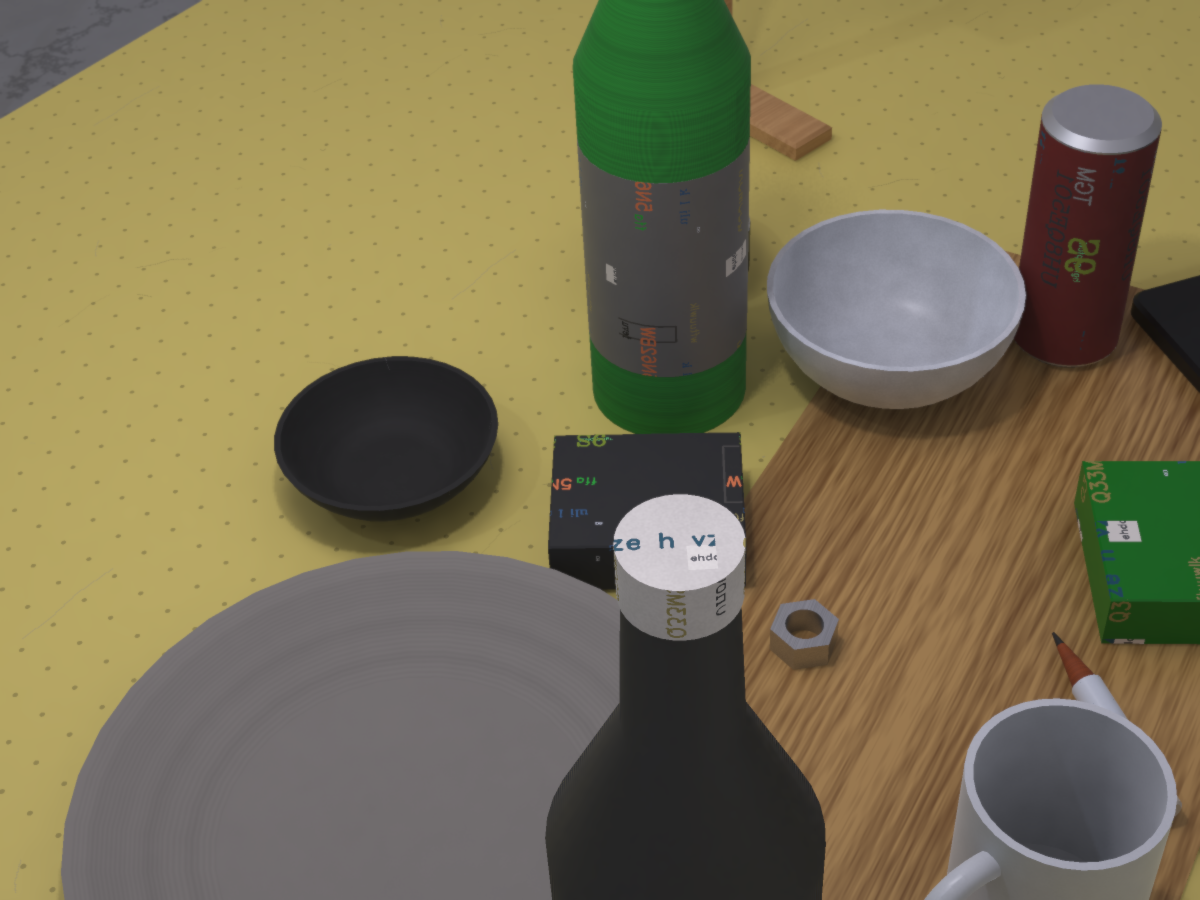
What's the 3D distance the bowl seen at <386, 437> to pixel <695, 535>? 19.0 inches
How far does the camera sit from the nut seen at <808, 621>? 30.6 inches
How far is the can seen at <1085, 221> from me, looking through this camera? 32.7 inches
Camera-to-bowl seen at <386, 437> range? 34.6 inches
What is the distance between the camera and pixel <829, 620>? 30.3 inches
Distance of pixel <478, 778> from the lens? 28.7 inches
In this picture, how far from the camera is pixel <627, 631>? 16.7 inches
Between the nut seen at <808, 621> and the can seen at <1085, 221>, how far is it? 9.0 inches
